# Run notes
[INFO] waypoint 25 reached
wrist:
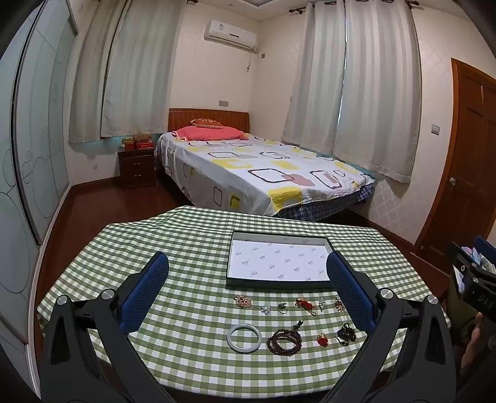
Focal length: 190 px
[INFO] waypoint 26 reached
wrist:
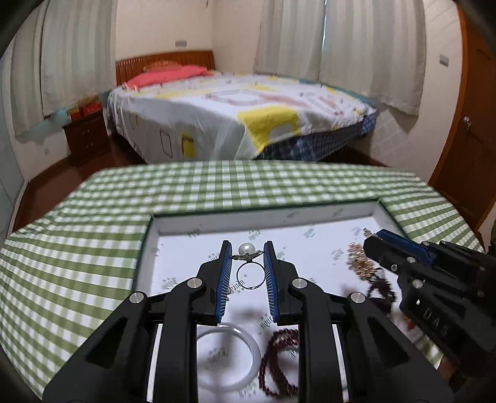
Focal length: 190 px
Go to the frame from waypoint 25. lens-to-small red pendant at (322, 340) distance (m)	0.3
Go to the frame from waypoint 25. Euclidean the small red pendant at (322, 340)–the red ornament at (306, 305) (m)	0.1
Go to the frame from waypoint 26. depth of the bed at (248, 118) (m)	0.4
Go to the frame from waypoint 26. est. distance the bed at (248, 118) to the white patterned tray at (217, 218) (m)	0.3
